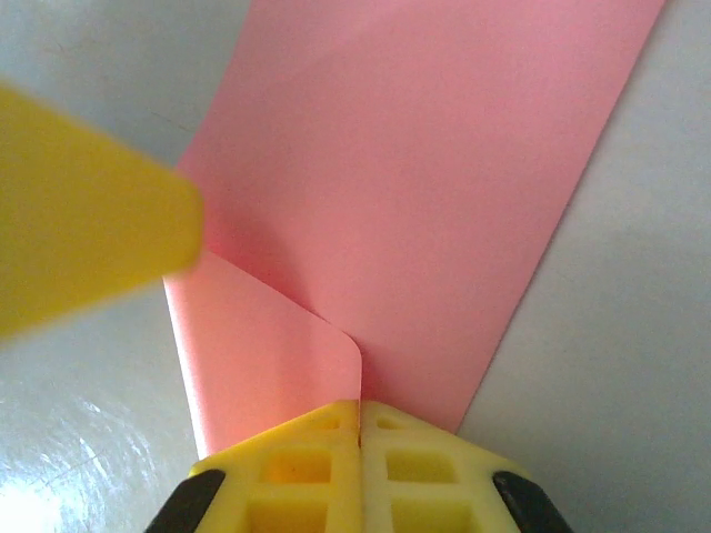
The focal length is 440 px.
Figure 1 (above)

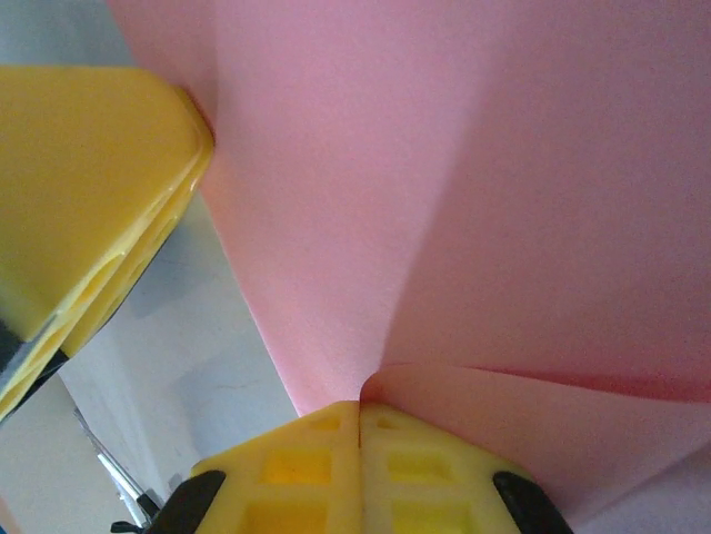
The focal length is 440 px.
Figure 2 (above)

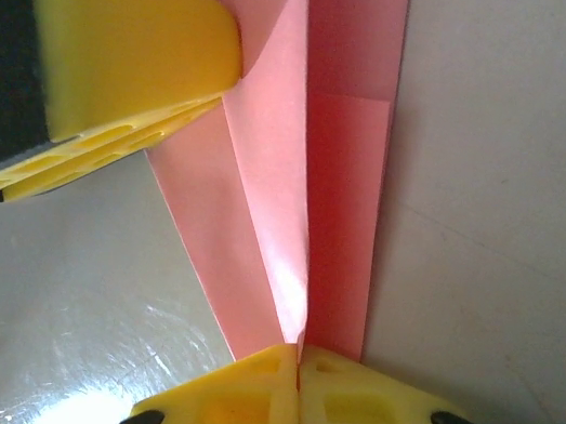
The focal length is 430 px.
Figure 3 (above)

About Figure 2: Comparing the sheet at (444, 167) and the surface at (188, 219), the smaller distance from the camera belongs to the sheet at (444, 167).
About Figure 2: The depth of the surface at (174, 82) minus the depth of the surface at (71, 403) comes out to -500 millimeters.
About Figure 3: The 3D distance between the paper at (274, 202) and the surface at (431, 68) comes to 41 millimeters.
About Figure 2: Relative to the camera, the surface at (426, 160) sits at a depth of 58 millimeters.
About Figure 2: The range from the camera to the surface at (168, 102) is 74 millimeters.
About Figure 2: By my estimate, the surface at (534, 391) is 62 millimeters from the camera.
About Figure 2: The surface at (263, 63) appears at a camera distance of 71 millimeters.
